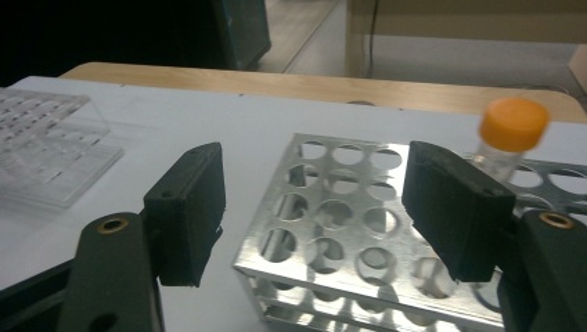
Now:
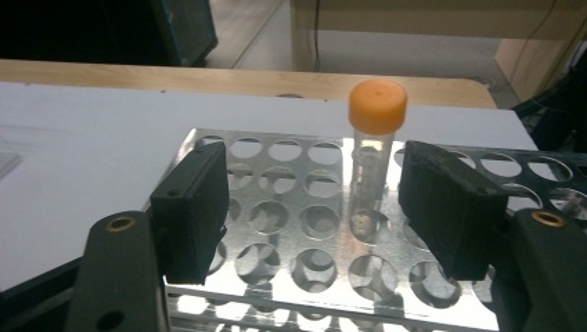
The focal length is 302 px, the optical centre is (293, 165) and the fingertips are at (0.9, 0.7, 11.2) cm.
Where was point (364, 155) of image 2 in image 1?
[491, 169]
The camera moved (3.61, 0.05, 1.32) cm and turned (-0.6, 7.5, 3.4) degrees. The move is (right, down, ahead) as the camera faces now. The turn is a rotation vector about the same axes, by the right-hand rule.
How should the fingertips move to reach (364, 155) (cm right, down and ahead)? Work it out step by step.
Same point in image 1: (491, 169)
Lens distortion: small
Without the rotation = (491, 169) rotated by (0.6, -7.5, -3.4) degrees = (439, 156)
Shift in x = 439 − 364 = 75 px
Pixels from centre = 439 − 293 = 146 px
Depth = (focal length × move right − pixels from centre × move ahead) ÷ shift = (302 × 3.61 − 146 × 1.32) ÷ 75 = (1090.22 − 192.72) ÷ 75 = 897.5 ÷ 75 = 12.0 cm
Right of the camera = (x − centre x) × depth ÷ focal length = (364 − 293) × 12.0 ÷ 302 = 2.8 cm
Down from the camera = (y − centre y) × depth ÷ focal length = (155 − 165) × 12.0 ÷ 302 = -0.4 cm
From the fingertips = (right, down, depth) − fingertips = (2.8, -0.4, 12.0) − (0.9, 0.7, 11.2) = (1.9, -1.1, 0.8) cm
Between the fingers? maybe
